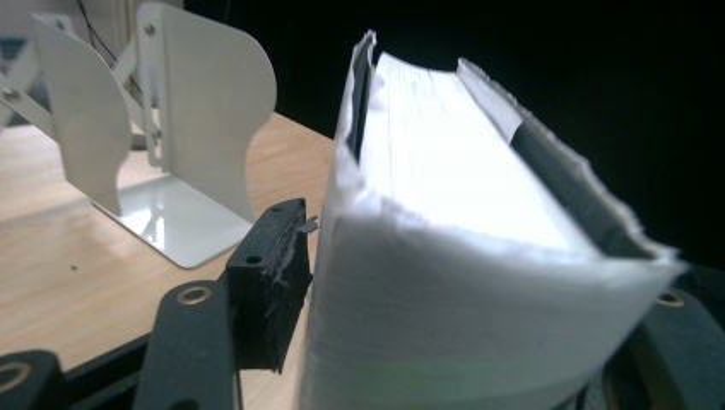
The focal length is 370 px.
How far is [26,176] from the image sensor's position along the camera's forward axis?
13.45 inches

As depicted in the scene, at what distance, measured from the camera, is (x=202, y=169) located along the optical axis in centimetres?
37.2

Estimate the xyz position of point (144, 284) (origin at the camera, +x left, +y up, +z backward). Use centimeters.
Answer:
(16.3, -6.1, -27.7)

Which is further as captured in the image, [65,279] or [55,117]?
[55,117]

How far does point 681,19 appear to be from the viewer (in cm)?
62.5

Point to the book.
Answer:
(445, 248)

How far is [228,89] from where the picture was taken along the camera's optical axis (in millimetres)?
316

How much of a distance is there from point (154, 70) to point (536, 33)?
728mm

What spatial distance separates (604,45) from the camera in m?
0.69

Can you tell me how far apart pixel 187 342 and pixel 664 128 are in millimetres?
868

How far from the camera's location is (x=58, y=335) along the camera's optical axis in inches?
9.00

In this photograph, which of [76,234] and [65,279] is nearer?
[65,279]

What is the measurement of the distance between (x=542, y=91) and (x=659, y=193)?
0.30 metres

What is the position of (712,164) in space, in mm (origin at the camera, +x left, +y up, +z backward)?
(-628, 71, -657)

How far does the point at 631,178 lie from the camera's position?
0.73m

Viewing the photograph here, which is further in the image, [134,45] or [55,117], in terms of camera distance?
[134,45]

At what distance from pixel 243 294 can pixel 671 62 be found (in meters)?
0.85

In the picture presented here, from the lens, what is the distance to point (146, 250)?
30.4 cm
